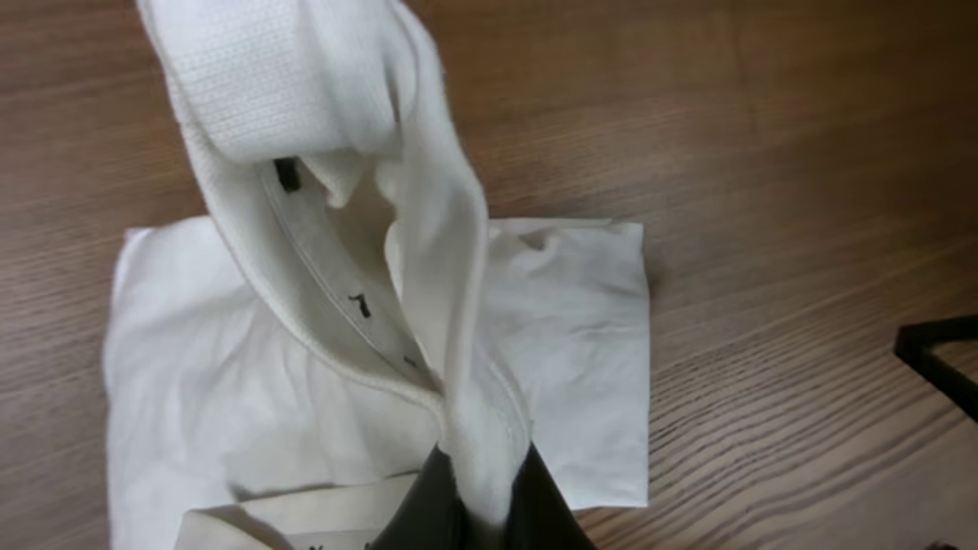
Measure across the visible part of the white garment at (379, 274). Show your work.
Actual size ~ 27.7 cm
Opposite edges: (116, 274), (642, 274)
Size in the image = 642 - 116 = 526 px
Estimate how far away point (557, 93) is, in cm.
29.5
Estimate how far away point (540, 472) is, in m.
0.074
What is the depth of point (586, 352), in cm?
29.5
